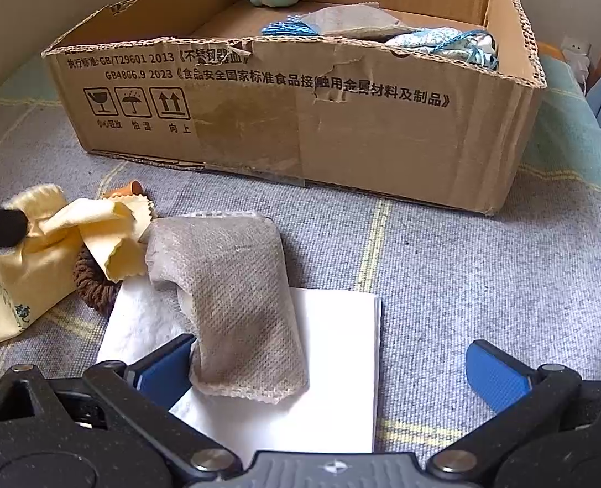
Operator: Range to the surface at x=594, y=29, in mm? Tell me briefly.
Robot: The estimated depth of the surface at x=594, y=29 from the camera is 808 mm.
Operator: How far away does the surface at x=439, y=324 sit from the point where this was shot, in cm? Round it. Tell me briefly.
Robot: Seen from the camera, the surface at x=439, y=324 lies at a depth of 16 cm.
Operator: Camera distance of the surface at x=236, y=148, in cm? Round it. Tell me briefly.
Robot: The surface at x=236, y=148 is at a depth of 20 cm.
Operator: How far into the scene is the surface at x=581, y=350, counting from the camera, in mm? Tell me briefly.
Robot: The distance between the lens and the surface at x=581, y=350 is 142 mm.
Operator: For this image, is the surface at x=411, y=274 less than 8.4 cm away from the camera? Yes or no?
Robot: no
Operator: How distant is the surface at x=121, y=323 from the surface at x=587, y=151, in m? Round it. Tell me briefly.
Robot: The straight-line distance between the surface at x=587, y=151 and the surface at x=121, y=323 is 0.29 m.
